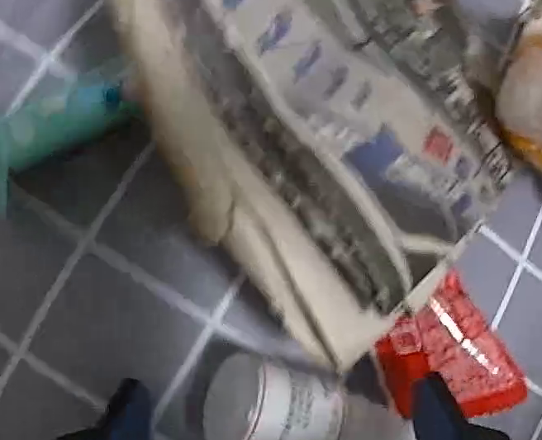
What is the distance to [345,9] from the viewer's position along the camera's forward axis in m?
0.113

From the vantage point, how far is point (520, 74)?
0.113 m

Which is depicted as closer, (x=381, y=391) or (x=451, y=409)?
(x=451, y=409)

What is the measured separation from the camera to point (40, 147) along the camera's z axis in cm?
10.5

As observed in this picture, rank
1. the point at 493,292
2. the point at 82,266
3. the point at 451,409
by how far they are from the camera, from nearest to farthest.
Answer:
the point at 451,409
the point at 82,266
the point at 493,292

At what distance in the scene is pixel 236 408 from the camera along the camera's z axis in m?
0.106

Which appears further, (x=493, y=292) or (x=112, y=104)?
(x=493, y=292)

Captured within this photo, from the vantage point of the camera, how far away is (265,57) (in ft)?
0.332

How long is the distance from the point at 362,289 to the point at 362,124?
0.116 ft

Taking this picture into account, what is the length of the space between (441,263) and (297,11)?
66 millimetres

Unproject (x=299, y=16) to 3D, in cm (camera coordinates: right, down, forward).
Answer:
(0.6, -4.5, 10.6)

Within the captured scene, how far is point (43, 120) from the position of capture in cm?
10.5

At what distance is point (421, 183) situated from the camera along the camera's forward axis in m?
0.111

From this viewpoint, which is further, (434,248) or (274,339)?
(274,339)

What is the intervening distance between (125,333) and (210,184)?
0.159ft

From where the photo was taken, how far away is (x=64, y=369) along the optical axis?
0.378 ft

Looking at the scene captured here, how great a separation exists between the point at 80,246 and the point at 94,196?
1.3 centimetres

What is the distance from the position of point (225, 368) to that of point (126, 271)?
34 mm

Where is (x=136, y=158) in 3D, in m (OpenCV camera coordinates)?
(-0.035, -0.016, 0.127)

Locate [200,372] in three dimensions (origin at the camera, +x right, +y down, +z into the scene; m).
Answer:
(-0.018, 0.038, 0.123)

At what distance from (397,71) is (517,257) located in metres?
0.078

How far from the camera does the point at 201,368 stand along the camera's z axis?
0.124 meters

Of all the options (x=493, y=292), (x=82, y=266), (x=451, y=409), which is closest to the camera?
(x=451, y=409)
